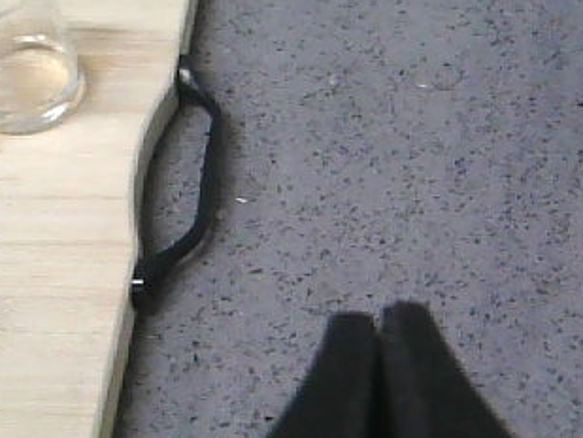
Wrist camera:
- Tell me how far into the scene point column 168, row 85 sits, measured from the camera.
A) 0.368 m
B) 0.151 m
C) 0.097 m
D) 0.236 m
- A) 0.368 m
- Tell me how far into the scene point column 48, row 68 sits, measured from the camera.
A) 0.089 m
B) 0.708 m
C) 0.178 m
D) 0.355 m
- D) 0.355 m
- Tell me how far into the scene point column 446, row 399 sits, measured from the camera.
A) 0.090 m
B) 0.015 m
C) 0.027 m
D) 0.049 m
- A) 0.090 m
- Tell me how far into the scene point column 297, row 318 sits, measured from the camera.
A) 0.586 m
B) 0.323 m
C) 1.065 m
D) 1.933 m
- B) 0.323 m
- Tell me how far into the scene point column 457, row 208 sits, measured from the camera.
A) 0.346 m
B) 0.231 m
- A) 0.346 m
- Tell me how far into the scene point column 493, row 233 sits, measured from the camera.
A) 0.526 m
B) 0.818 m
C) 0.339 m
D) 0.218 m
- C) 0.339 m
